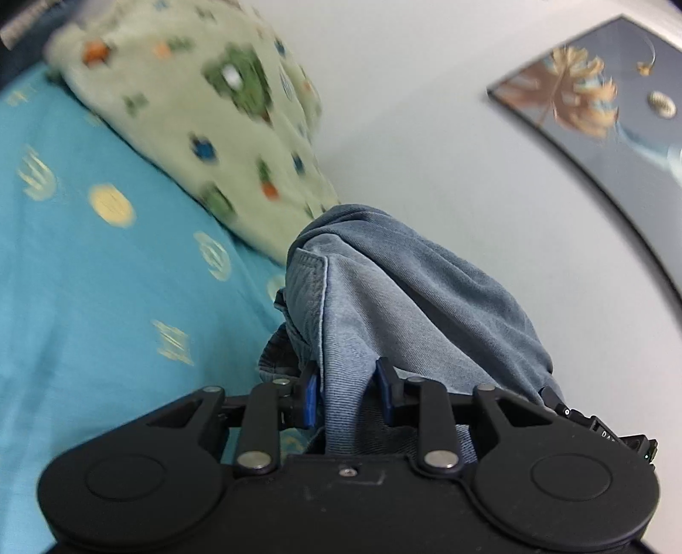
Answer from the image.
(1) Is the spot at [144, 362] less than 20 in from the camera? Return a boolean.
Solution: True
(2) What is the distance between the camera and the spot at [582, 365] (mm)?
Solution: Approx. 565 mm.
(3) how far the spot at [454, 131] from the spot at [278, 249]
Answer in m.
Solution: Approx. 0.783 m.
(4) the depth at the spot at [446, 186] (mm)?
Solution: Approx. 915 mm.
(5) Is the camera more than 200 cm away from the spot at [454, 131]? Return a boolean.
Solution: False
